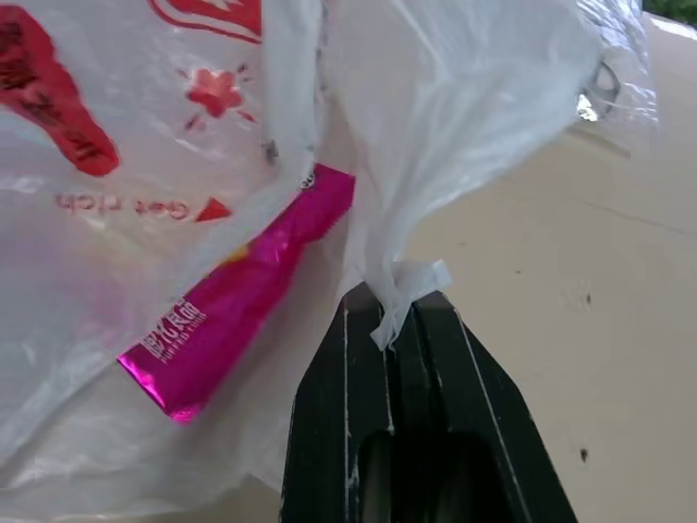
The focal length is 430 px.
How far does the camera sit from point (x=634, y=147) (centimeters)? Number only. 29.9
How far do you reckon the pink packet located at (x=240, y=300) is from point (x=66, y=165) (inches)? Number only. 2.8
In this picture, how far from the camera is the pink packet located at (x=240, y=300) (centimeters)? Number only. 14.1
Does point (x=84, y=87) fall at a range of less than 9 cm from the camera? no
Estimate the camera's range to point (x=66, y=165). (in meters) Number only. 0.138
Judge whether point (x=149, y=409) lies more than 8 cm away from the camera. yes
